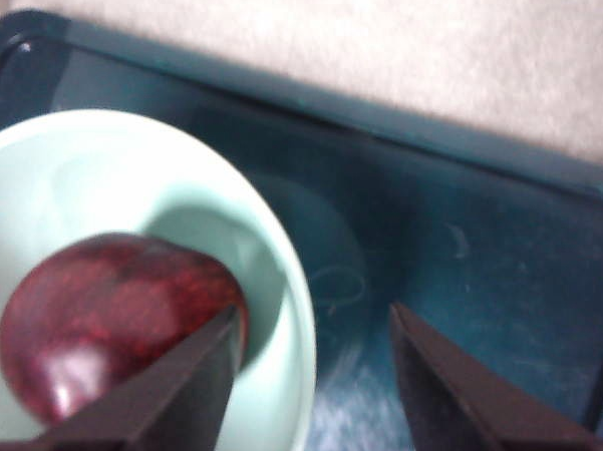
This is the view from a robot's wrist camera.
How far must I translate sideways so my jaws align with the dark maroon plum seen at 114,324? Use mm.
Left by 47 mm

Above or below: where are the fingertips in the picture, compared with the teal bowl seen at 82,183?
Below

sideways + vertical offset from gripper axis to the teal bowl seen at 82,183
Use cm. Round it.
Left by 7 cm and up by 3 cm

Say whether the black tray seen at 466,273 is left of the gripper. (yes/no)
No

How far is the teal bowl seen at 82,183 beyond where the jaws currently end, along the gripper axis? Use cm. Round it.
3 cm

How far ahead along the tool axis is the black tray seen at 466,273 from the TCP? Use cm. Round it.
2 cm

